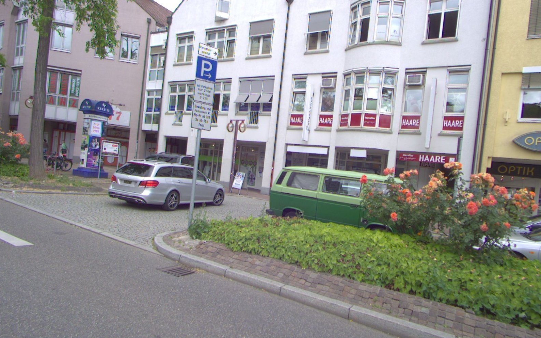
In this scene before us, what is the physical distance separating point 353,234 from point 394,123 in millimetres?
11792

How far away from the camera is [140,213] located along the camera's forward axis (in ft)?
31.7

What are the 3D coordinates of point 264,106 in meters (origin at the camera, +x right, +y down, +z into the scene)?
(-0.39, -3.70, 20.88)

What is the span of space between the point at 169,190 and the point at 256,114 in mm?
11147

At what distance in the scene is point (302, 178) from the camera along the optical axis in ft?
32.0

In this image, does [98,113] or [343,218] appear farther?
[98,113]

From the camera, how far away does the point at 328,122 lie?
729 inches

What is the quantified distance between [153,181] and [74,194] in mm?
3350

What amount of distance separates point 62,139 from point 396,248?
31812 millimetres

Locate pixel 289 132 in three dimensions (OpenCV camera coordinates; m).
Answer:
(1.12, -2.03, 19.58)

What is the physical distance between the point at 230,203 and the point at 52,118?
20697 mm

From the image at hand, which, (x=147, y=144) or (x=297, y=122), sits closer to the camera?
(x=297, y=122)

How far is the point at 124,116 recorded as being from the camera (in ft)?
91.3

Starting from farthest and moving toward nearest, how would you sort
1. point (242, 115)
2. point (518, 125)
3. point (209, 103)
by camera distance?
point (242, 115), point (518, 125), point (209, 103)

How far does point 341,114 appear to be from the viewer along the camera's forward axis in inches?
708

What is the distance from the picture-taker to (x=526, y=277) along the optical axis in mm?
4293

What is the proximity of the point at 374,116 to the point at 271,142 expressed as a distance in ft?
20.1

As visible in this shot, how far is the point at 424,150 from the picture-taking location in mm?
15760

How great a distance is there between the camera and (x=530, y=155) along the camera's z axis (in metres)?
13.7

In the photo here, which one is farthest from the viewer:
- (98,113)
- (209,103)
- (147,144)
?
(147,144)

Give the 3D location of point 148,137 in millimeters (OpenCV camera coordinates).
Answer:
(-11197, -2786, 31098)

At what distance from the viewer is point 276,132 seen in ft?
64.9

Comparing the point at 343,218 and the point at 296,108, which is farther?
the point at 296,108
